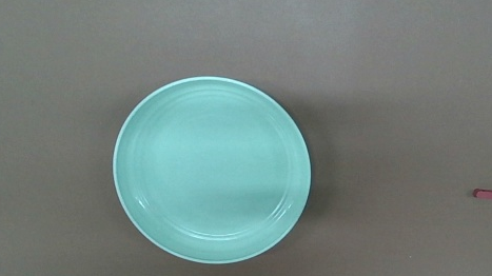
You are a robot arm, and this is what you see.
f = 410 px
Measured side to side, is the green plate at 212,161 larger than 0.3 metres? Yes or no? No.
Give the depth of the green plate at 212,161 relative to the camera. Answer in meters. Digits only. 0.432
